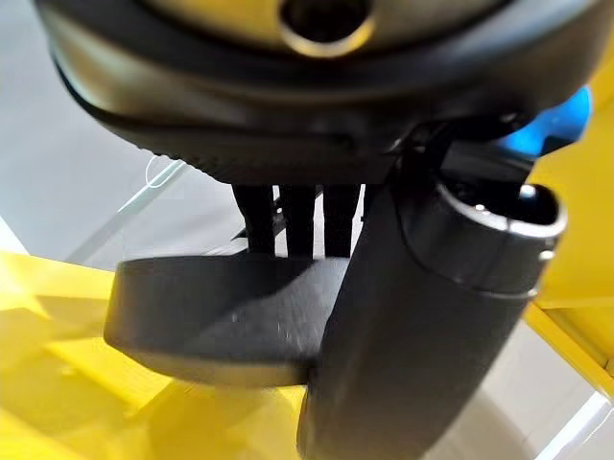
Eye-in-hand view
What's the depth of the point at 85,442 in this frame in cm? Just the number.
10.2
Camera-to-point at 361,270 range in cm? Just the number.
6.8
From this vantage point, how far off is the point at 234,314 in cm? Just the number.
8.7
What's the range from the camera to the point at 118,418 in cm? Just the number.
11.6
Looking at this photo, what's the depth of the point at 457,346 in cm? Just the number.
6.4
Distance, the point at 361,270 to the point at 85,442 in cm? Just the number.
11.9
Range to the point at 210,376 in cm? Just the number.
8.8
